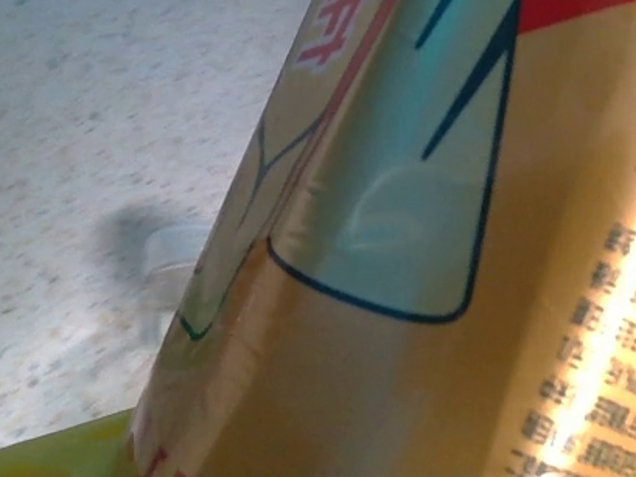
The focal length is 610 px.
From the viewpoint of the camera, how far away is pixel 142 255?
0.968 ft

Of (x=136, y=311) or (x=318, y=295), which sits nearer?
(x=318, y=295)

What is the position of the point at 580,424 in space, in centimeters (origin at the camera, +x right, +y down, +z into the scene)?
(2.1, 1.5, 4.7)

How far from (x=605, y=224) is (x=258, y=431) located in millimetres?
34

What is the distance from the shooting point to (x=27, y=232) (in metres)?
0.271

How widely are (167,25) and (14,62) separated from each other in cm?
9.0

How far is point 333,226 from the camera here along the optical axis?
5.2 centimetres

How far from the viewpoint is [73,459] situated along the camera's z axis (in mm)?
76

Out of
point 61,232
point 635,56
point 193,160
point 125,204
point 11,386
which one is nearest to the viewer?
point 635,56

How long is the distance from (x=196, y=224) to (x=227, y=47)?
127 mm

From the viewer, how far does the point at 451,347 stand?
0.156 feet

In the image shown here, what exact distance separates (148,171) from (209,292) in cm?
26.2

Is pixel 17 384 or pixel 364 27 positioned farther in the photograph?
pixel 17 384

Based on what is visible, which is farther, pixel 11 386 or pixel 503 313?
pixel 11 386

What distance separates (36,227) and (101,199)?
0.104 ft

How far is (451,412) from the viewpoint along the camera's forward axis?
0.047 metres

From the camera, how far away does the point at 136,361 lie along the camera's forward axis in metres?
0.275

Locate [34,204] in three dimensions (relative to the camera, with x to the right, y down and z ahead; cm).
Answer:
(-12.3, -1.5, 27.8)

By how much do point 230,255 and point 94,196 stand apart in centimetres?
24.9

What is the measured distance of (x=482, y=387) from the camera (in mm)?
47

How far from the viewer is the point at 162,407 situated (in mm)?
64

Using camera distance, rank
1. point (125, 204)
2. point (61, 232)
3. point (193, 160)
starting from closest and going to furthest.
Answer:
point (61, 232) < point (125, 204) < point (193, 160)

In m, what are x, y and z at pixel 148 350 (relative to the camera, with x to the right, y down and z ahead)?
(-0.074, 0.049, 0.280)
